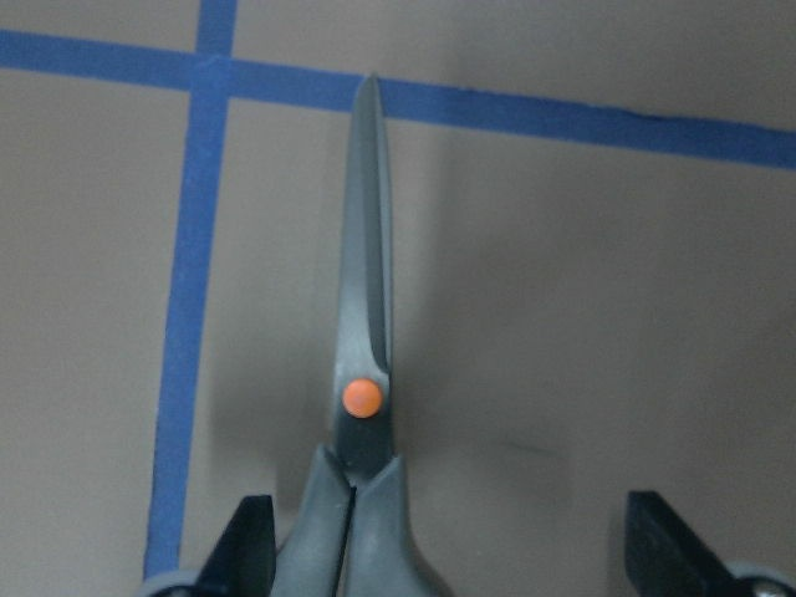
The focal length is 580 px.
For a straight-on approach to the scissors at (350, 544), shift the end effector 2.6 cm to the left and 0.7 cm down.
